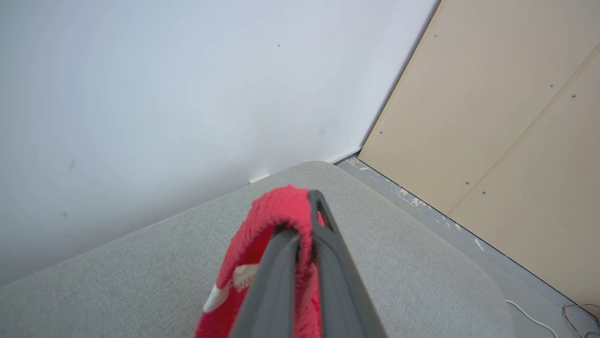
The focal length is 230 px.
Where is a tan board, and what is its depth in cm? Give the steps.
Pixel: (503, 48)
Opposite edges: (425, 34), (530, 122)
Size in pixels = sqrt((530 - 425)^2 + (122 - 34)^2) = 137 px
Actual size: about 56.0 cm
Depth = focal length * actual size / size in pixels = 230 * 56.0 / 137 = 94.0 cm
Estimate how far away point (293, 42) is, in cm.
49.6
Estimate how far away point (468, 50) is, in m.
0.927
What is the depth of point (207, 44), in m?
0.362
